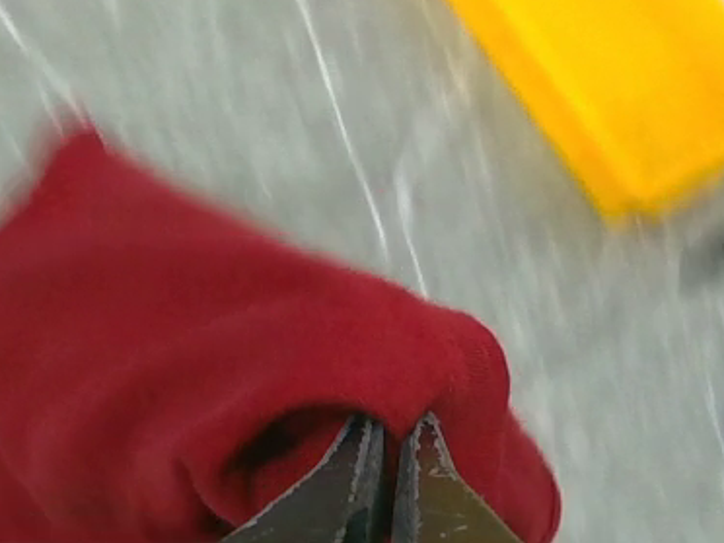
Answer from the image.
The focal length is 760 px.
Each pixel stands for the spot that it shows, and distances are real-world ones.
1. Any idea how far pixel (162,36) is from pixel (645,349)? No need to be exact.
17 inches or so.
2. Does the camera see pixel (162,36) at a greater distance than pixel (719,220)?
no
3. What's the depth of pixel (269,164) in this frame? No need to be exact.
It's about 22 inches away.
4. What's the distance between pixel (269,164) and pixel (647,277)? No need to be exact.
~13 inches
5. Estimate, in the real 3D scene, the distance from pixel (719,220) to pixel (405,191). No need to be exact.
Straight line: 12 inches.
